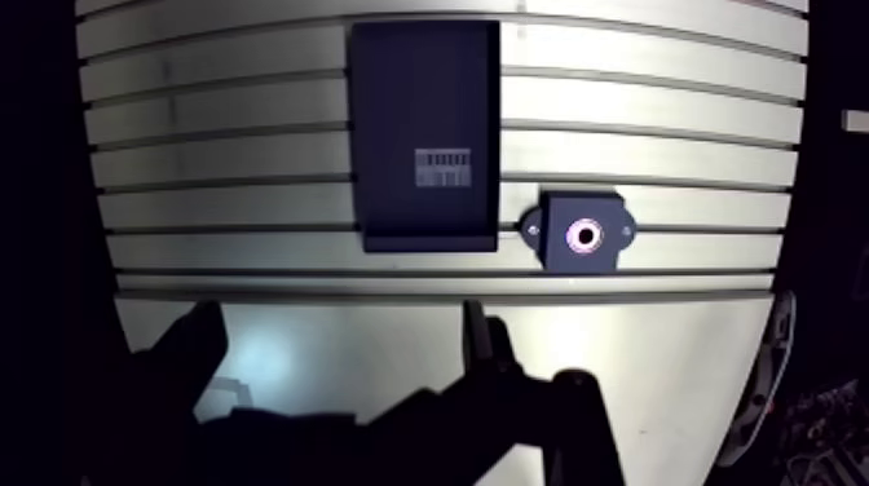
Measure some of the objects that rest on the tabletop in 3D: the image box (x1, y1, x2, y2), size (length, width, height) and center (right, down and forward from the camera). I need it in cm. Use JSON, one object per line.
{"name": "black square mounting block", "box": [520, 191, 636, 274], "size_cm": [11.6, 7.9, 2.2], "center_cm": [14.1, -1.1, 46.4]}

